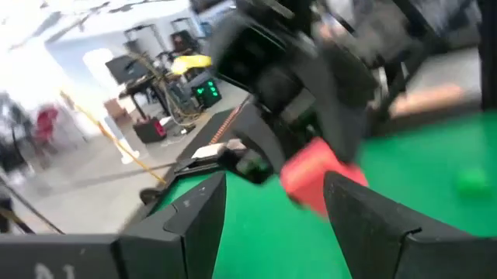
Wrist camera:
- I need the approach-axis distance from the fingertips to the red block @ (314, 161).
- Around 2.4 cm
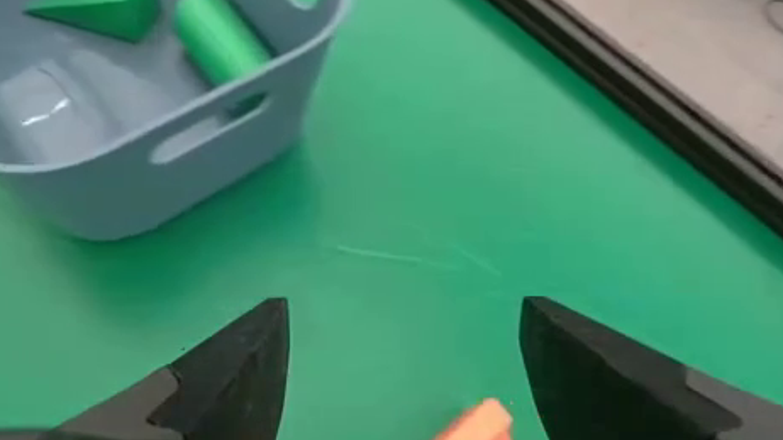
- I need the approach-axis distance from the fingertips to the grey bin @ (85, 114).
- Around 14.3 cm
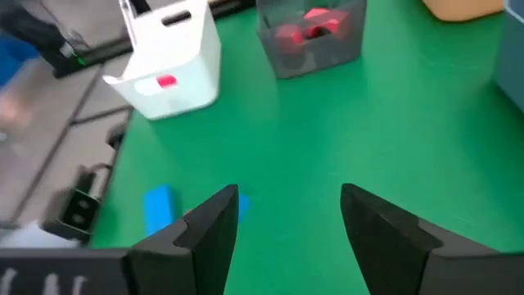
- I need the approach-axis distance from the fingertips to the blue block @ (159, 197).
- Around 14.7 cm
